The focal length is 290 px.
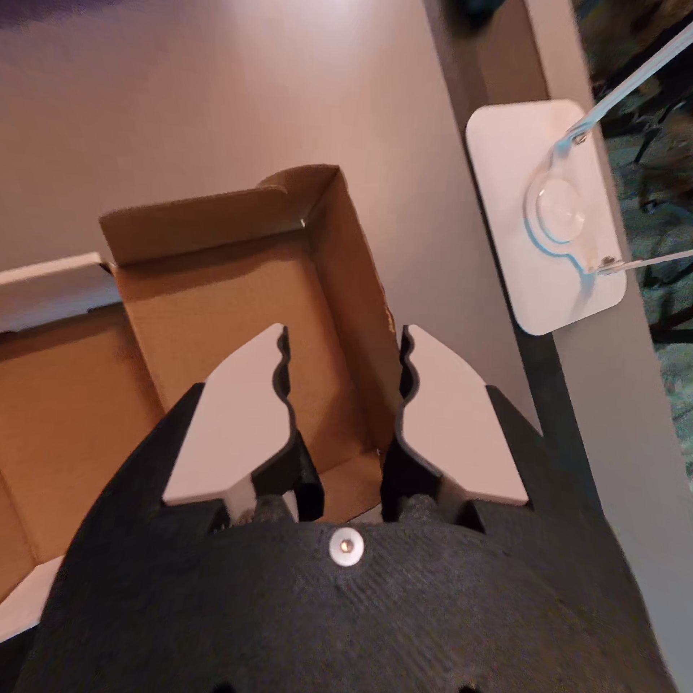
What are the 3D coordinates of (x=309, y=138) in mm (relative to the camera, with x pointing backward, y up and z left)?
(-233, 167, 30)

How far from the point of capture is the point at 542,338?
11.75 inches

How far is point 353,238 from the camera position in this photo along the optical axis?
0.437ft

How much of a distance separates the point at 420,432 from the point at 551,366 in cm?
29.6

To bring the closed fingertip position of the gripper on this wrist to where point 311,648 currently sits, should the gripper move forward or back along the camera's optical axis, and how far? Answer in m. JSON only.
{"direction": "back", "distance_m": 0.105}

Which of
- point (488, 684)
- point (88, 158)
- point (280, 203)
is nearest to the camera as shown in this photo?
point (488, 684)

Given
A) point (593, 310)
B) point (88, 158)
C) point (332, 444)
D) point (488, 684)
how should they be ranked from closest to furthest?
point (488, 684)
point (332, 444)
point (88, 158)
point (593, 310)

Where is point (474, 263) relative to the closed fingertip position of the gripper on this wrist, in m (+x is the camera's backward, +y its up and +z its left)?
(-0.132, 0.071, -0.122)

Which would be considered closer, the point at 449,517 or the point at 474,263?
the point at 449,517

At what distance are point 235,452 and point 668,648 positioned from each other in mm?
577

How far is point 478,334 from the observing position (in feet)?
0.91

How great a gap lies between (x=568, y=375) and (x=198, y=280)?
354 millimetres

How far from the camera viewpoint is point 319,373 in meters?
0.17

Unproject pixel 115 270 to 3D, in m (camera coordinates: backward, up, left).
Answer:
(-0.149, 0.039, 0.119)

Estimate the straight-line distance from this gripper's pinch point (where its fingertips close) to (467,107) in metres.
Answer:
0.28

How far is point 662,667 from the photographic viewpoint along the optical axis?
0.135ft

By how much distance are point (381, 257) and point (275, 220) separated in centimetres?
12.0

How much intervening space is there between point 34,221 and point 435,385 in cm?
25.6

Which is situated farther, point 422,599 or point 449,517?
point 449,517

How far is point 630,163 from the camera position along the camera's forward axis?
1449 millimetres

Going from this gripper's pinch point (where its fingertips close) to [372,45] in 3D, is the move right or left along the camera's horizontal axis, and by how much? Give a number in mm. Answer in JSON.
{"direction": "right", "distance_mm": 22}

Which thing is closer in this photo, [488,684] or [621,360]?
[488,684]

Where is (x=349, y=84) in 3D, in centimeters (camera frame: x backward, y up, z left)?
(-24.4, 22.0, -0.3)

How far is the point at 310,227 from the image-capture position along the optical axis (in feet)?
0.53

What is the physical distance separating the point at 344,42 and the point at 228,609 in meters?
0.36

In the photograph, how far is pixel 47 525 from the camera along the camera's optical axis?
0.18 meters

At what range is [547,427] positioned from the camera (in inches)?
11.68
